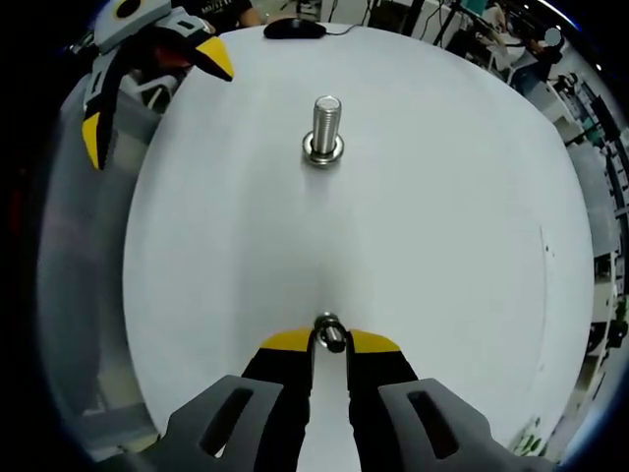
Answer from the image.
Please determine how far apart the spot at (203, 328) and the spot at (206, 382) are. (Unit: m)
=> 0.054 m
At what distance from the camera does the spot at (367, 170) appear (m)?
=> 0.179 m
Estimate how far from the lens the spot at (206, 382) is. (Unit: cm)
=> 13.6 cm
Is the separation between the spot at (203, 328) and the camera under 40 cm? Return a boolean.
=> true
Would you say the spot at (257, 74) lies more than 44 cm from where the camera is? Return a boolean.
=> false
